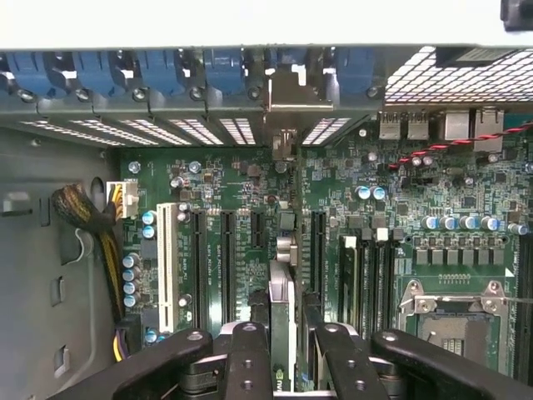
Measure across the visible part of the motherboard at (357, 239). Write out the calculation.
Actual span ≈ 27.5 cm
Edges: (124, 221), (520, 253)
Span in the image = √((520 − 124)² + (253 − 221)²) = 397 px
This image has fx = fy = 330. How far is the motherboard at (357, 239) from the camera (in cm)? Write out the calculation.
Distance = focal length × actual span ÷ span in the image = 330 × 27.5 ÷ 397 = 22.9 cm
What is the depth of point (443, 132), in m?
0.196
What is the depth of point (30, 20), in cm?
7.3
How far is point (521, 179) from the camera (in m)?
0.222
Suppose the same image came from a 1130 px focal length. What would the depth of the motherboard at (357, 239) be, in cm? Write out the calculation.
Distance = focal length × actual span ÷ span in the image = 1130 × 27.5 ÷ 397 = 78.3 cm
